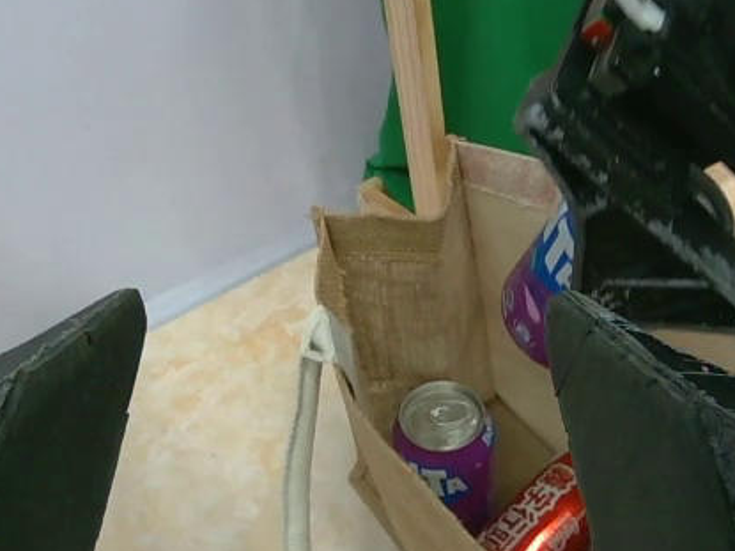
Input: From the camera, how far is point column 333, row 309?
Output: It's about 356 mm away.
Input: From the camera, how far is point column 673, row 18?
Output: It's about 179 mm away.
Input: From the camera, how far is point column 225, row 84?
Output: It's about 685 mm away.
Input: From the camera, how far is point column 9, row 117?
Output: It's about 589 mm away.
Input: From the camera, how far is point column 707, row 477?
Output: It's about 86 mm away.
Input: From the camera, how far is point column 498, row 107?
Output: It's about 658 mm away.
